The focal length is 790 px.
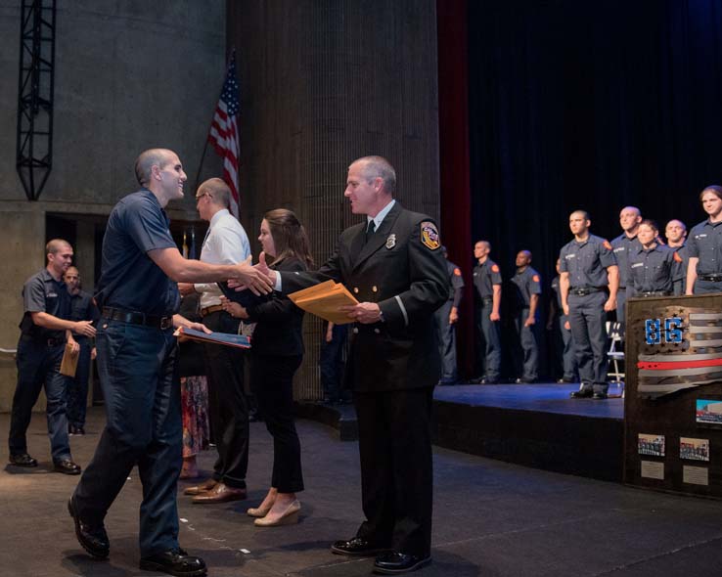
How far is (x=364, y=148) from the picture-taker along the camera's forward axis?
8.91 m

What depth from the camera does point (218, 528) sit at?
3662 millimetres

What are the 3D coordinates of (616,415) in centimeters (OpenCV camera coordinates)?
(165, 82, 507)

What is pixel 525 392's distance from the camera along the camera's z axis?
24.5ft

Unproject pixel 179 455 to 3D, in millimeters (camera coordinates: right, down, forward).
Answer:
(-712, 654, 3094)

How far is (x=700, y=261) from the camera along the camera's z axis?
626cm

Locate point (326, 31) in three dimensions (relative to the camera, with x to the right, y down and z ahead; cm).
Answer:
(-39, -290, 891)

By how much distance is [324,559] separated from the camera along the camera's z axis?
10.3 feet

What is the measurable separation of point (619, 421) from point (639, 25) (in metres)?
7.89

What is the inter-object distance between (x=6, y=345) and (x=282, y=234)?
6.79 m

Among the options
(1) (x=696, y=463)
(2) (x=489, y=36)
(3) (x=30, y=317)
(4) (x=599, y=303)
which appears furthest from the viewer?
(2) (x=489, y=36)

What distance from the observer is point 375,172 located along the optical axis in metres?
3.19

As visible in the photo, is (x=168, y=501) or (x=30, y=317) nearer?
(x=168, y=501)

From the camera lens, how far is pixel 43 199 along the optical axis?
957cm

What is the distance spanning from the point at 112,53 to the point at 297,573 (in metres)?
8.62

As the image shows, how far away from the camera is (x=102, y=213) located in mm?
9797

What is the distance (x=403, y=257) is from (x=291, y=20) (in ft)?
22.5

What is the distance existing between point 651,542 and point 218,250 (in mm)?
2447

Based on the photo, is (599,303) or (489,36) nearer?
(599,303)

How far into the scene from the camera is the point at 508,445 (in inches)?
222

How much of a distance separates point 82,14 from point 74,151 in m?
1.72

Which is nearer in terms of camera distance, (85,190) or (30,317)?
(30,317)

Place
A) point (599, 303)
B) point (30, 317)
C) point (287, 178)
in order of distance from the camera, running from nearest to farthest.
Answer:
point (30, 317)
point (599, 303)
point (287, 178)
